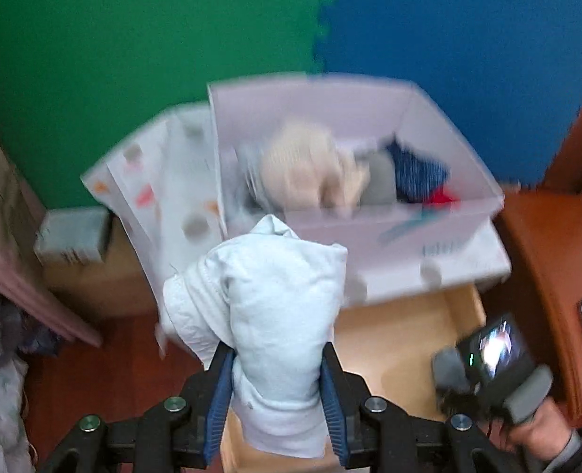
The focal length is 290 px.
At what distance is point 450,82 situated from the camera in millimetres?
522

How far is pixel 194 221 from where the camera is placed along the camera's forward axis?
13.34 inches

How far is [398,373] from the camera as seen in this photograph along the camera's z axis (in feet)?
1.290

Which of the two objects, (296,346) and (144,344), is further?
(144,344)

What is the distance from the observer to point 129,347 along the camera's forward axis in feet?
2.151

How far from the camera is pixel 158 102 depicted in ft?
1.505

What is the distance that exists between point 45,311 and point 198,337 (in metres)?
0.529

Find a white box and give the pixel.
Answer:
(354, 101)

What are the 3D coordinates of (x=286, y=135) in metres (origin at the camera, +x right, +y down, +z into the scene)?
(-0.004, -0.099, 0.271)

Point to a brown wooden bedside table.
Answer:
(561,285)

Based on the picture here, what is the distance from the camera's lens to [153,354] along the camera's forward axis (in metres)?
0.655

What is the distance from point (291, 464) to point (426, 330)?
1.013 ft

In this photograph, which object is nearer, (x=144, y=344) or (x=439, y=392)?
(x=439, y=392)

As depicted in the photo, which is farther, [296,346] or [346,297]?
[346,297]

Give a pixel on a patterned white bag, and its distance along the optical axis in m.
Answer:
(151, 172), 0.437 m

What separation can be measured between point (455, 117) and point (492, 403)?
0.652 meters

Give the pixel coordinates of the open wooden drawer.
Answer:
(401, 346)

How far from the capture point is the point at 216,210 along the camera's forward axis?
0.352 meters

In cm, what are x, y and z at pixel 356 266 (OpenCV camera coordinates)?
(7.0, 3.2, 30.6)

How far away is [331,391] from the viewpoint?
8.5 centimetres

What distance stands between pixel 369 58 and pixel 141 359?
88.3 centimetres
